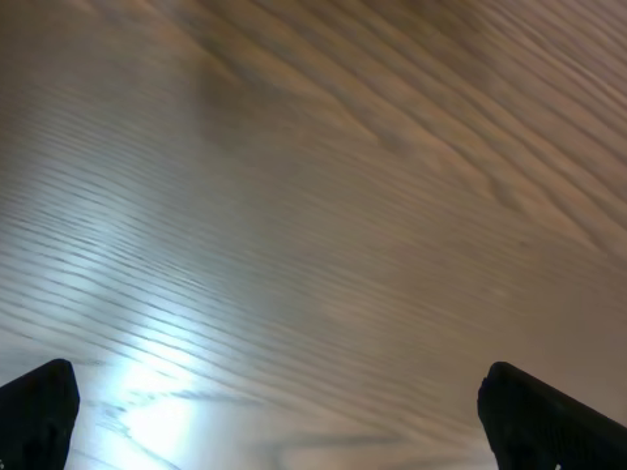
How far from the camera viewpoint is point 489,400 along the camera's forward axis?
96 mm

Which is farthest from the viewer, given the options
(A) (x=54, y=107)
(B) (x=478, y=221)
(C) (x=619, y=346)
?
(C) (x=619, y=346)

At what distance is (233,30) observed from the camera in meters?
0.213

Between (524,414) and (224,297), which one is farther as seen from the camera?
(224,297)

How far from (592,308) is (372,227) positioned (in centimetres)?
18.8

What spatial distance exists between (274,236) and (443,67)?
0.136 metres

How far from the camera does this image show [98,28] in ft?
0.647

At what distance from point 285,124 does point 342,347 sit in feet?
0.489

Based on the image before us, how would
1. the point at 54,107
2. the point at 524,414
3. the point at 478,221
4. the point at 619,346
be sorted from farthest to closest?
the point at 619,346, the point at 478,221, the point at 54,107, the point at 524,414

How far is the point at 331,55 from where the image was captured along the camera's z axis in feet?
0.751

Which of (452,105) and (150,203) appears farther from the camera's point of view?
(452,105)

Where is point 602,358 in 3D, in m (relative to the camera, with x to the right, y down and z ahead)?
(0.222, 0.095, 0.345)

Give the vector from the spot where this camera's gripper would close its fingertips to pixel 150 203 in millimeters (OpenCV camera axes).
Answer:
(-80, -52, 132)

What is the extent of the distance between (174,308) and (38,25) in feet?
0.533

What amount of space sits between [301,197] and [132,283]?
0.359ft

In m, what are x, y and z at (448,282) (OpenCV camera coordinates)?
(0.089, 0.032, 0.289)

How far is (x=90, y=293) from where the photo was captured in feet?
0.761

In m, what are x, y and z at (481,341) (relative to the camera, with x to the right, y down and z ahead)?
(0.118, 0.076, 0.311)

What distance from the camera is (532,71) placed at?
26.1 cm

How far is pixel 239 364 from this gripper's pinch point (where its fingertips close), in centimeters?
18.5

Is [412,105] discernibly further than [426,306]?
No

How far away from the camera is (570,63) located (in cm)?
26.5

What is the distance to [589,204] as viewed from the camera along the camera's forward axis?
11.76 inches

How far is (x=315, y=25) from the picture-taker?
0.730ft

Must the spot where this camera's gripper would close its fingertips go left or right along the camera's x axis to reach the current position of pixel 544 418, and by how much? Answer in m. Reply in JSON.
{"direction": "right", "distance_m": 0.050}

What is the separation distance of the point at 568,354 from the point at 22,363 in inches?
14.85

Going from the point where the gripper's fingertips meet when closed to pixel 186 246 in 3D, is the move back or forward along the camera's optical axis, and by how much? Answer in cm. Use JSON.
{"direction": "forward", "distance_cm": 14.4}
